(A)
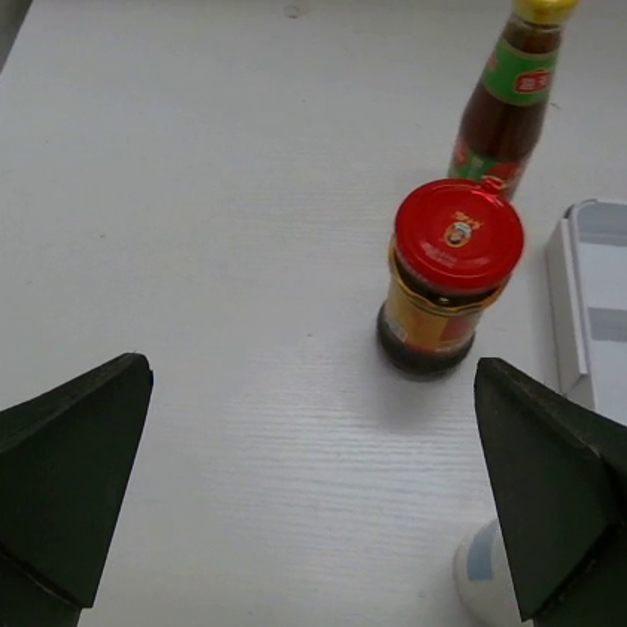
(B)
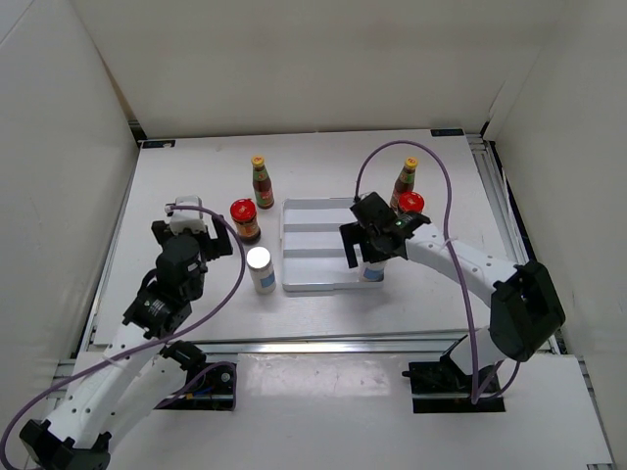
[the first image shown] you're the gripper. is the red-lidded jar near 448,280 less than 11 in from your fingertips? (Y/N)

Y.

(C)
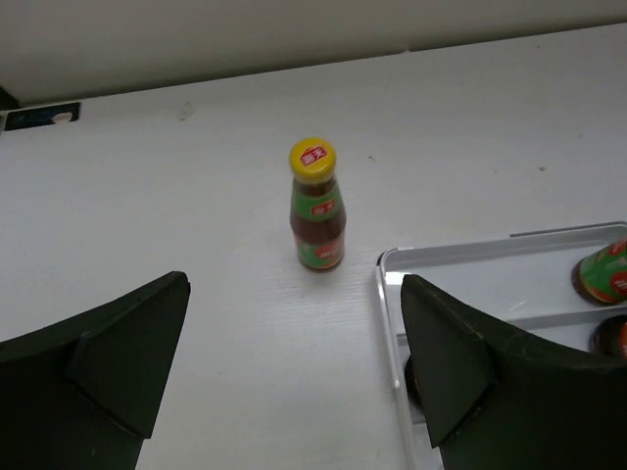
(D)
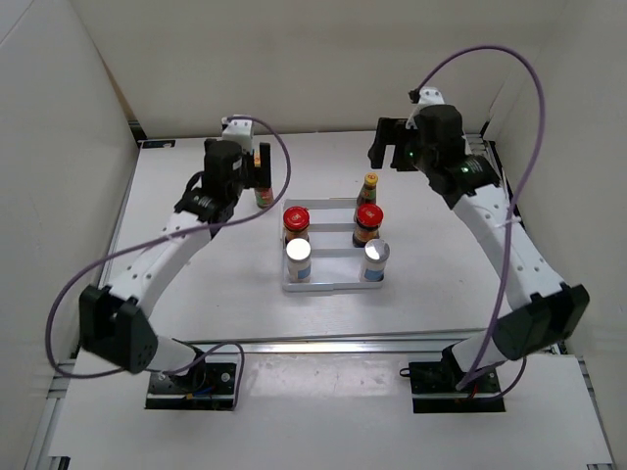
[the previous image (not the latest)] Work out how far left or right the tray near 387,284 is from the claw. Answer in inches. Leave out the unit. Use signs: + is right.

+3.6

